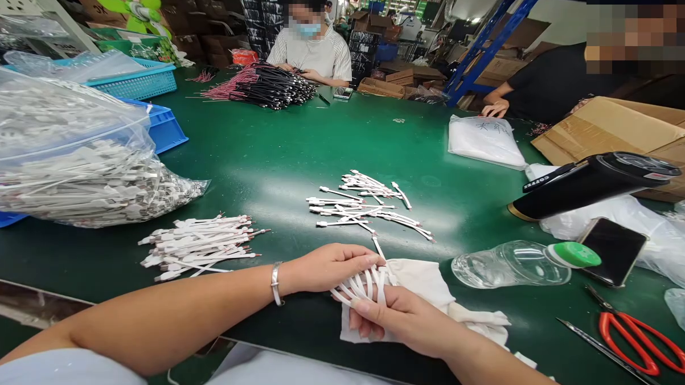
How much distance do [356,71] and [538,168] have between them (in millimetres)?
2343

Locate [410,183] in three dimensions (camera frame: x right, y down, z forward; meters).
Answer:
(0.170, -0.031, 0.462)

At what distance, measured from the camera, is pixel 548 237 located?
1.361 ft

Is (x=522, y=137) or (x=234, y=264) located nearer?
(x=234, y=264)

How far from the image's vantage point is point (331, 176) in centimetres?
43.5

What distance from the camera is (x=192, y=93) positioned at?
670 millimetres

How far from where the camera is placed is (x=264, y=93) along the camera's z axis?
65.7cm

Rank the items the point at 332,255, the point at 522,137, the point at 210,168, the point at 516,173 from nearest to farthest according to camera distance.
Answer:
the point at 332,255 → the point at 210,168 → the point at 516,173 → the point at 522,137

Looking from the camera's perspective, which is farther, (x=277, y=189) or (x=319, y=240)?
(x=277, y=189)

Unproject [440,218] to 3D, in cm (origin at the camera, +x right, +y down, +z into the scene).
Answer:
(20.6, 7.4, 39.1)

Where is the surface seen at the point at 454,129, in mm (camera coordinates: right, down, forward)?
(417, -311, 703)

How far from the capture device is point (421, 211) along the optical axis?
39.9cm

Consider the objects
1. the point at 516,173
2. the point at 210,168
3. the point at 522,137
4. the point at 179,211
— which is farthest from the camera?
the point at 522,137

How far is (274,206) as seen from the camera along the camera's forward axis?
345 mm

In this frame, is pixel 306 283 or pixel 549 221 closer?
pixel 306 283

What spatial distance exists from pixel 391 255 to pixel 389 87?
220.9 cm

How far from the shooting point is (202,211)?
0.314 metres

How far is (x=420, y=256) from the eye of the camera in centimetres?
31.5

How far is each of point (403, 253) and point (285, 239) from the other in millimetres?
205

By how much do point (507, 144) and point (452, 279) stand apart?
635mm

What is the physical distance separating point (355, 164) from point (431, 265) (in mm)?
335

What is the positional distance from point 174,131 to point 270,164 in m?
0.257

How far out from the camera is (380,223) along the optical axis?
0.353 m
